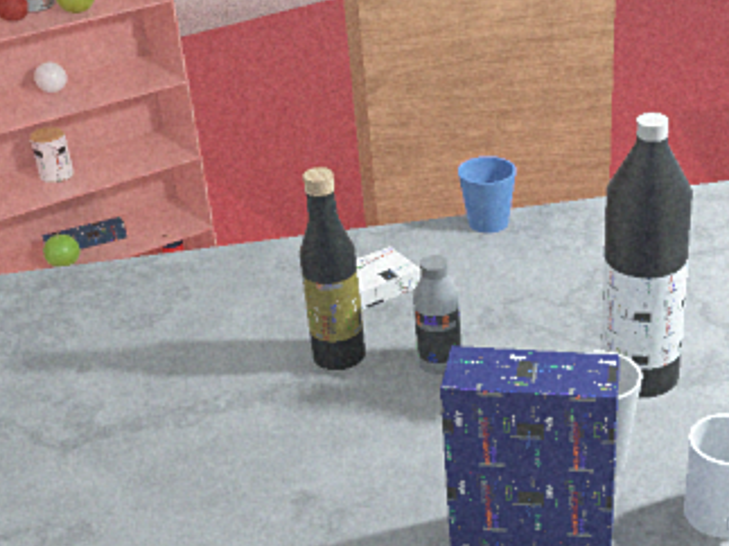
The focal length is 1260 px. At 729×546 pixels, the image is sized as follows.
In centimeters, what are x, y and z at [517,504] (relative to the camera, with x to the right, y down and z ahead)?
(13.6, 20.7, 111.2)

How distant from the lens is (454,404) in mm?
1066

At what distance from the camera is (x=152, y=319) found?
1.550 m

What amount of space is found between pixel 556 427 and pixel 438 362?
0.354 meters

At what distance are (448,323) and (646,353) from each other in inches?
8.62

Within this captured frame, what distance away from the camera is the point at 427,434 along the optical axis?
132.3 centimetres

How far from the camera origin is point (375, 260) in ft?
5.153

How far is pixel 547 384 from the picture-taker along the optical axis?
3.444ft

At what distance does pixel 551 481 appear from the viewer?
109.0 cm

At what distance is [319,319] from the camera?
1.399 m

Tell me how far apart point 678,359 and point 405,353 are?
0.313 meters

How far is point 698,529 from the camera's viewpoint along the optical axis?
1162 millimetres

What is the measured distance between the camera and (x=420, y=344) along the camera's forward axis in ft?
4.590

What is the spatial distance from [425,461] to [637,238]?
31.3 cm

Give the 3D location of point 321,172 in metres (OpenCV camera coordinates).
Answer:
(-0.042, -0.104, 1.337)

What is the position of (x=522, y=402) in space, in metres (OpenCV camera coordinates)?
(0.132, 0.109, 1.049)
